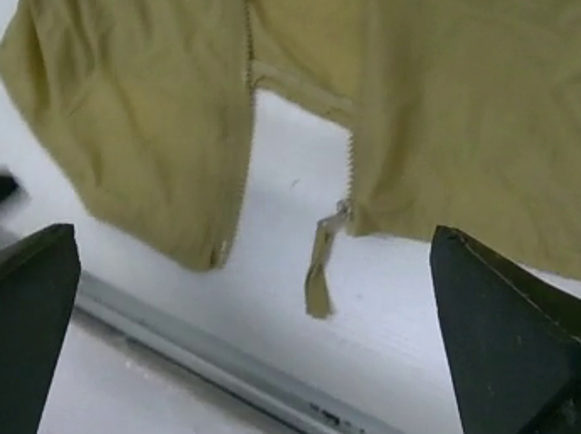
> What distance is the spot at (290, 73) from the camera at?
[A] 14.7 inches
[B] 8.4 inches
[A]
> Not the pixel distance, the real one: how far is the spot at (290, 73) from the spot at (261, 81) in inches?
0.8 inches.
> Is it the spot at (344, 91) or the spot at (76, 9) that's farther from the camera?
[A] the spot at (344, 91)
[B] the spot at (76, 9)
[B]
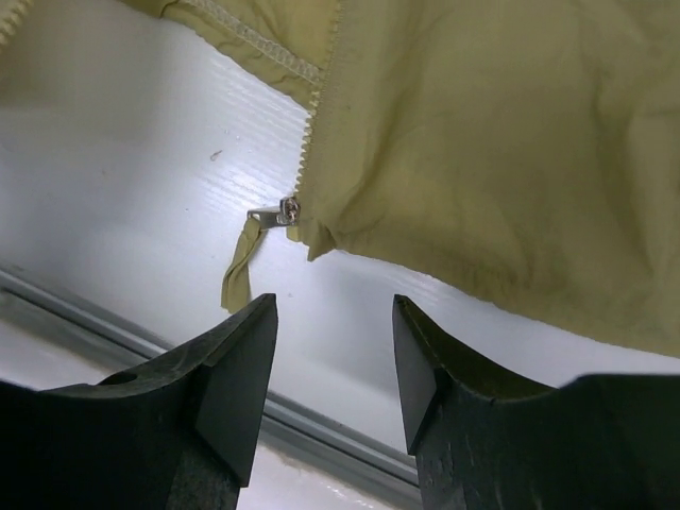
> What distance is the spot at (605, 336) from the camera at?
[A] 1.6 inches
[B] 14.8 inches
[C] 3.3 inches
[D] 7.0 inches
[D]
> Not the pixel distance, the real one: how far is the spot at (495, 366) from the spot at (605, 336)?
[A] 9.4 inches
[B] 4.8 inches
[B]
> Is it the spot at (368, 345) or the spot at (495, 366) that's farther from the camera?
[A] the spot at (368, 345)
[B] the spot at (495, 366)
[A]
